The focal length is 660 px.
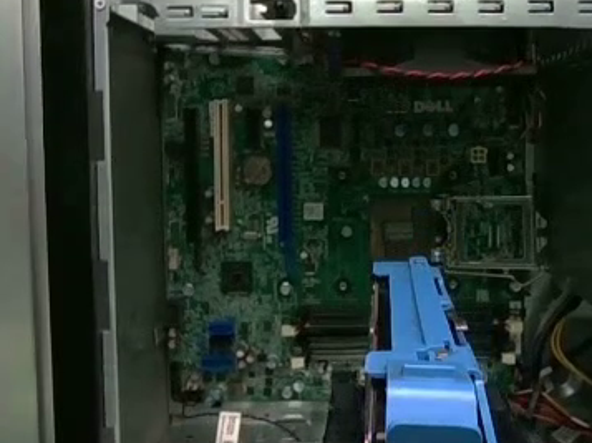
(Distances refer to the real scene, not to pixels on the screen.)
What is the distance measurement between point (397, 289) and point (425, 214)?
0.224 metres

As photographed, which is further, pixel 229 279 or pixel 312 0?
pixel 229 279

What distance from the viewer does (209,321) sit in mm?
461

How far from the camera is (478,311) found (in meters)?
0.442

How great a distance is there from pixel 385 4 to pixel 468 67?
4.7 centimetres

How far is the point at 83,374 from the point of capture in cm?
30.9

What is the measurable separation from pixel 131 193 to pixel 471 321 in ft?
0.781

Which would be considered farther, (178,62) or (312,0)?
(178,62)

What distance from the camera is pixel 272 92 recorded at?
437mm

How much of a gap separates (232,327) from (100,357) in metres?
0.151

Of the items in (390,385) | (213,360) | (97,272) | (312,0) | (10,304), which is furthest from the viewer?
(10,304)

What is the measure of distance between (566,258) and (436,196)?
0.318 ft

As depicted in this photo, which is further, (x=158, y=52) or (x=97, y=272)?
(x=158, y=52)

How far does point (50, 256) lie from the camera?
0.301 metres

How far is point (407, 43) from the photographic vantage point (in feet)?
0.944

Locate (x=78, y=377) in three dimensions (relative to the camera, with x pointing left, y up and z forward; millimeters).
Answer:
(94, -68, 309)

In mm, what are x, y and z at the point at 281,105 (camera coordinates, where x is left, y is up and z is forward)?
(10, 78, 438)

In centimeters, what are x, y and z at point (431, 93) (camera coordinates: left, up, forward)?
(-9.1, 8.5, 42.7)

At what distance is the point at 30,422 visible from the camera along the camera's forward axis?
508mm

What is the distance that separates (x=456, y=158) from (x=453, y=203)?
30mm

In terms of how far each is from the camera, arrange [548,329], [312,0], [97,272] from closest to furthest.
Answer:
[312,0] → [97,272] → [548,329]

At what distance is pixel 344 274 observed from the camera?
44.9 cm

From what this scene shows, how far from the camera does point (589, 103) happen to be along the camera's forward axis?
32.4 centimetres
